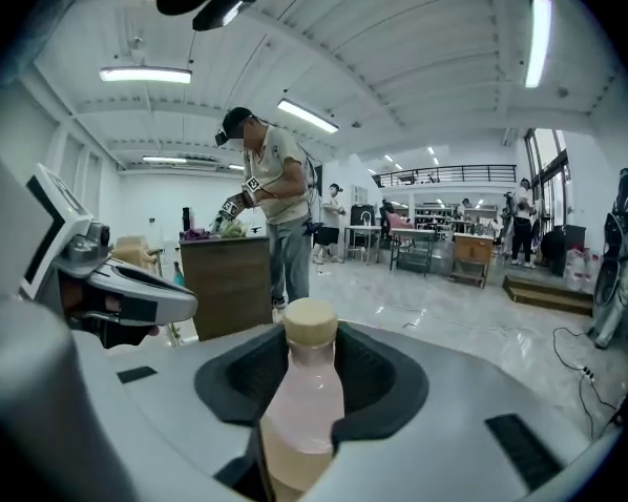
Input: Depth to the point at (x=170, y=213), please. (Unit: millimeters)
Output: 3822 mm
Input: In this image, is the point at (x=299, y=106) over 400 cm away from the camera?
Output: no
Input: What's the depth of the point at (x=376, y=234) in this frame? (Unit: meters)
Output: 3.267 m
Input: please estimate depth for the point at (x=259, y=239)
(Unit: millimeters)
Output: 845 mm
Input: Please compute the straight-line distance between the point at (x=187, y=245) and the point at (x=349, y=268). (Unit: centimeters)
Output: 258.7 cm
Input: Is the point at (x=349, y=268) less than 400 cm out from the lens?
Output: yes
